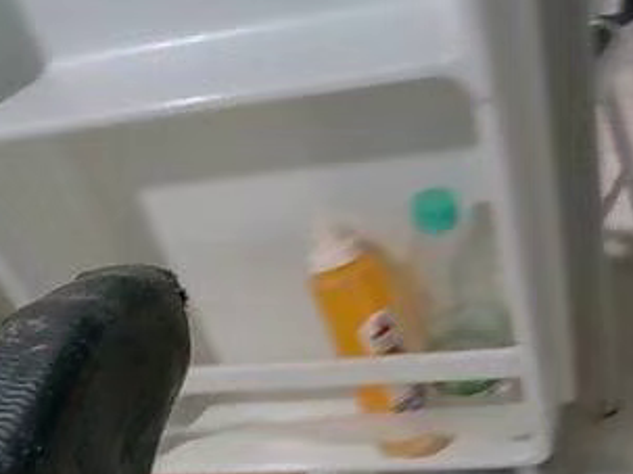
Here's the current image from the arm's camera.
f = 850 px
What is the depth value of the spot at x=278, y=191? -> 0.603 meters
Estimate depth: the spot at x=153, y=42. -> 0.544 meters
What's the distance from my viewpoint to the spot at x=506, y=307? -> 0.597 meters
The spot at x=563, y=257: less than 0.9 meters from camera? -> Yes
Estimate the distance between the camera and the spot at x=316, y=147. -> 0.565 meters
